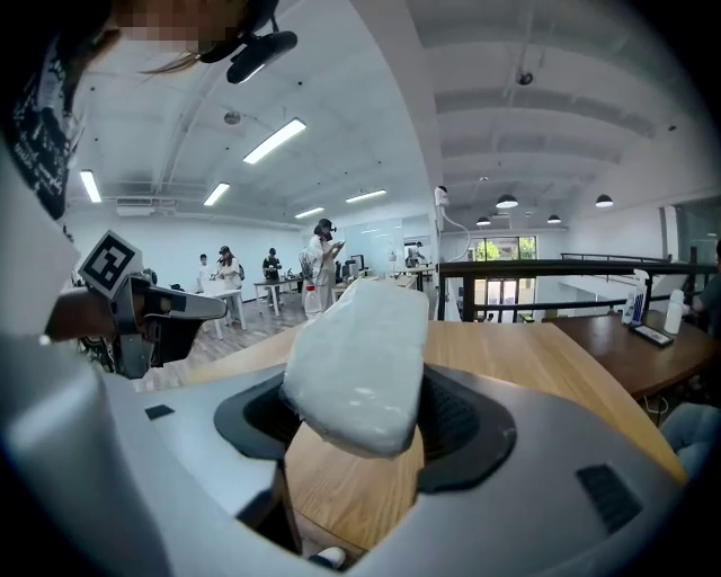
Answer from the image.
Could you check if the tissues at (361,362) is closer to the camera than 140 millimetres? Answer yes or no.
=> Yes
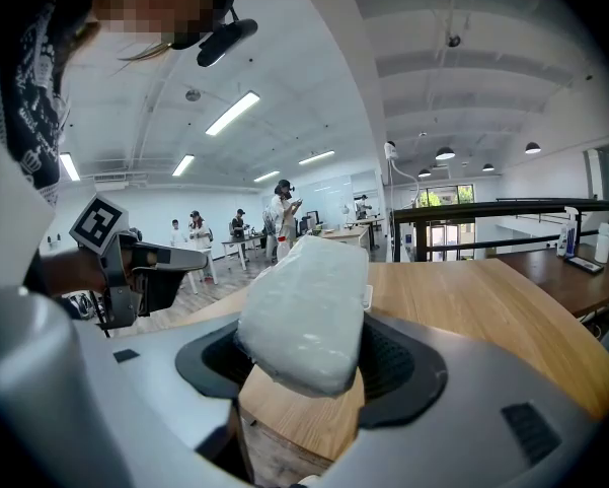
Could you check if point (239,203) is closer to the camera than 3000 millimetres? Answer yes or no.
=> No
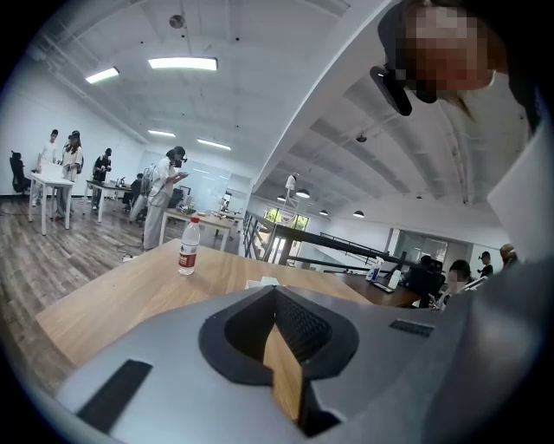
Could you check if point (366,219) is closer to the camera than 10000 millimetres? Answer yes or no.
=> Yes
